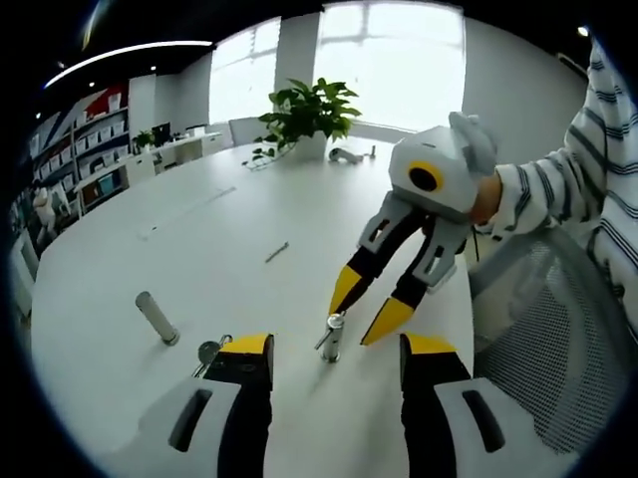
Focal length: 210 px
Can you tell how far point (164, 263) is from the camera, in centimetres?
~25.9 cm

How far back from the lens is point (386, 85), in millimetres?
~1821 mm

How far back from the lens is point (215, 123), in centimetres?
~310.7 cm

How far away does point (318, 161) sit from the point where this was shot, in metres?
~0.816 m

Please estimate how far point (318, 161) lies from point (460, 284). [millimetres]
~715 mm

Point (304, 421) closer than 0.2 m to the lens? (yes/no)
Yes

